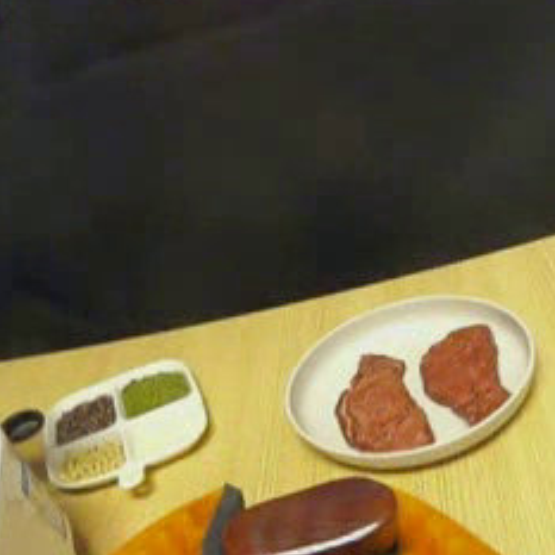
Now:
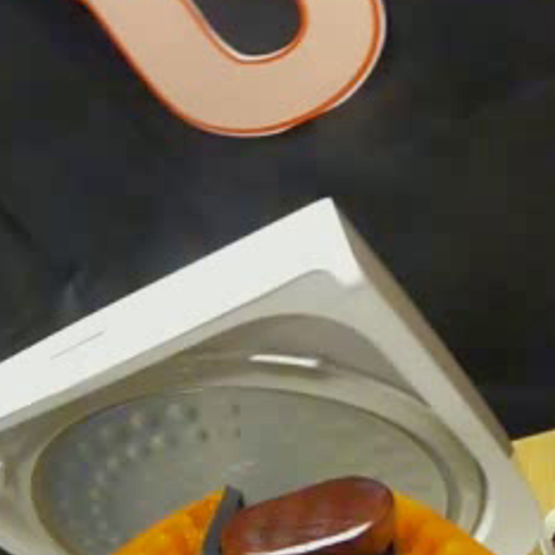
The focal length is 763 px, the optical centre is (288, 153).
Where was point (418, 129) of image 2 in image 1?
[8, 87]
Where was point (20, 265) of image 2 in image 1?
out of view
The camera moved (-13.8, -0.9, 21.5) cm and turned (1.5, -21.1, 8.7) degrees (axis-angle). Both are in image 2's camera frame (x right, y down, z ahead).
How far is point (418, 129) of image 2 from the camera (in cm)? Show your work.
In image 1: (8, 87)
Lens distortion: too large to triangulate
Estimated depth ~ 69.2 cm
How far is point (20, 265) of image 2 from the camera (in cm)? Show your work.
In image 1: out of view, so can't triangulate
Estimated depth ~ 77.6 cm
